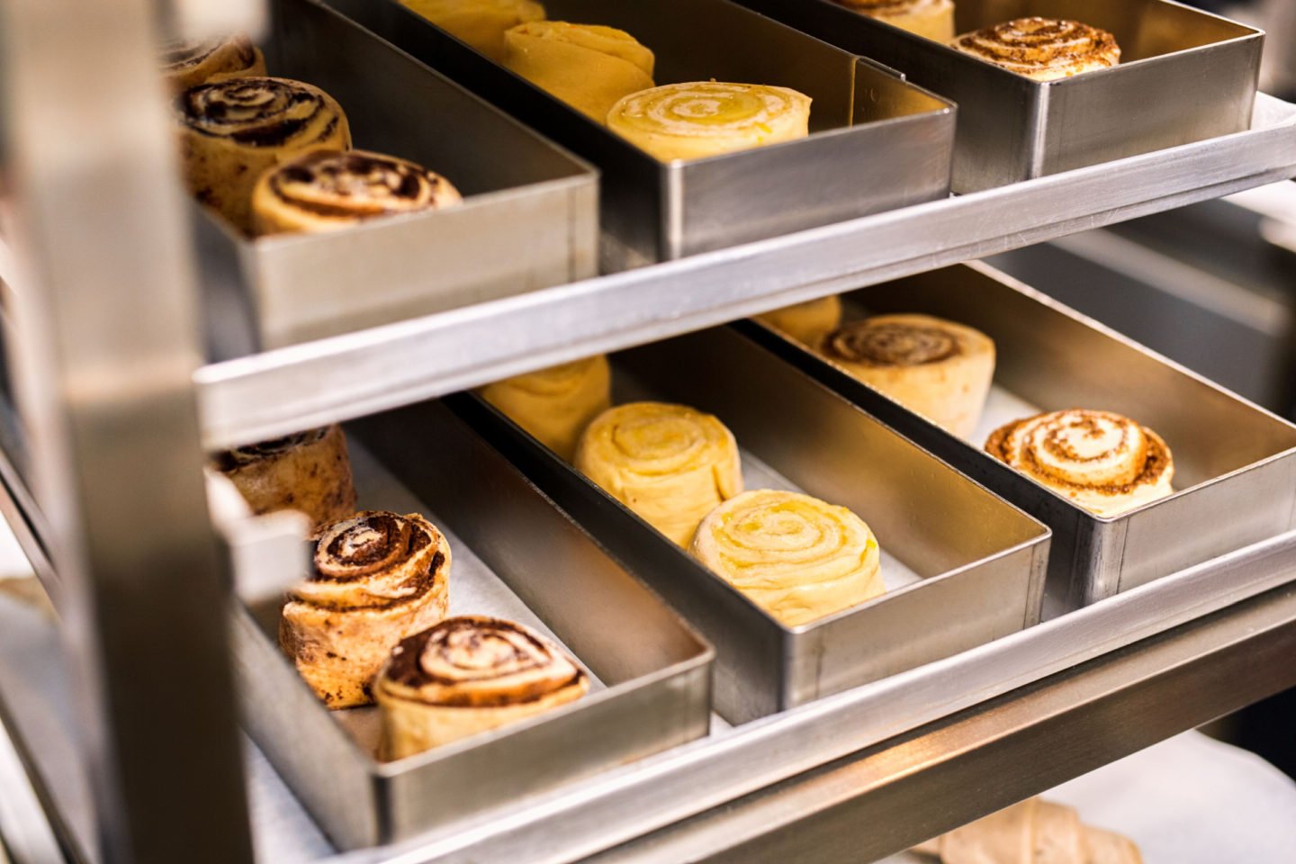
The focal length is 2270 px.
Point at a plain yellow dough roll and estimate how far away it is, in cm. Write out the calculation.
Position in the image: (709, 118)
Endpoints: (608, 123), (807, 112)
Span in pixels = sqrt((807 - 608)^2 + (123 - 112)^2) = 199 px
True span: about 6.9 cm
Depth = focal length * true span / span in pixels = 2270 * 6.9 / 199 = 78.7 cm
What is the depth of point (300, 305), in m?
0.653
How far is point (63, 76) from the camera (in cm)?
57.0
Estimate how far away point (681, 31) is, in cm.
90.9
